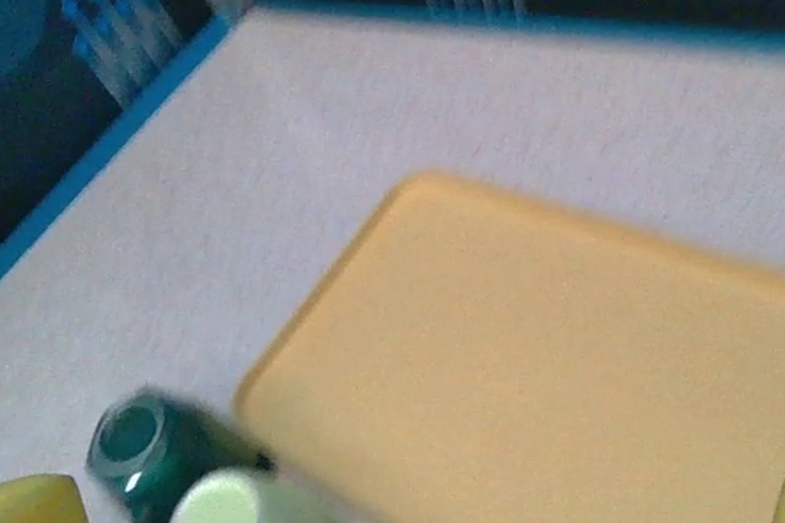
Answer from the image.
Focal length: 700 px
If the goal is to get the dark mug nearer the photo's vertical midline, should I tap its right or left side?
left
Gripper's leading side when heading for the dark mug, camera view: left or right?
left
